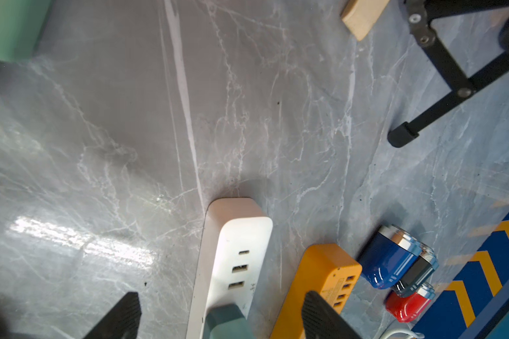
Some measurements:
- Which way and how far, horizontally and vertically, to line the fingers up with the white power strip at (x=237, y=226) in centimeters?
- 1 centimeter right / 0 centimeters up
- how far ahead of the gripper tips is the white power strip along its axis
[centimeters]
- 5 centimeters
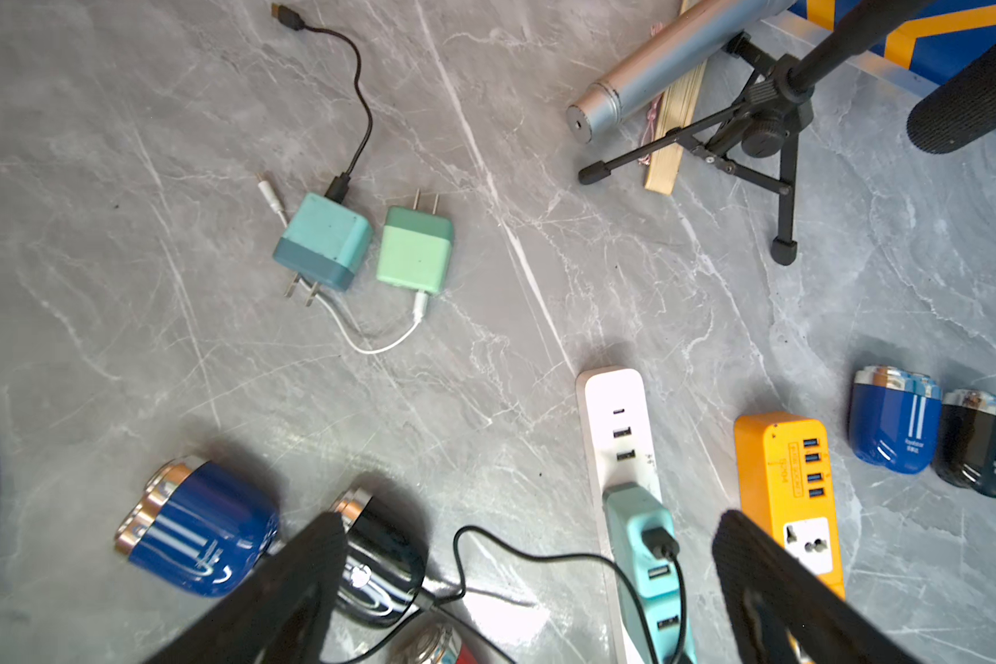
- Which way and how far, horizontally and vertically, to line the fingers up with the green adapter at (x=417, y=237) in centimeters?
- 7 centimeters left / 2 centimeters up
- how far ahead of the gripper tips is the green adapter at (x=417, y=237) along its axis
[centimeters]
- 17 centimeters
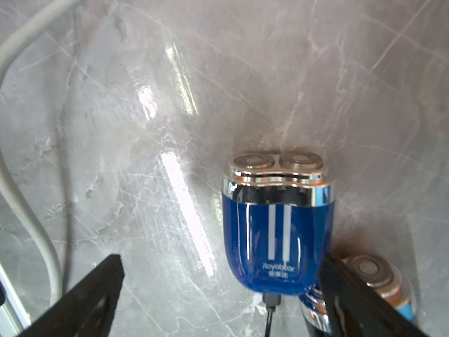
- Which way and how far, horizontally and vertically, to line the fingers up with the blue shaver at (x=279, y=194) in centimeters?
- 3 centimeters right / 2 centimeters up
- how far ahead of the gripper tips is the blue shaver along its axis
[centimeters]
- 2 centimeters
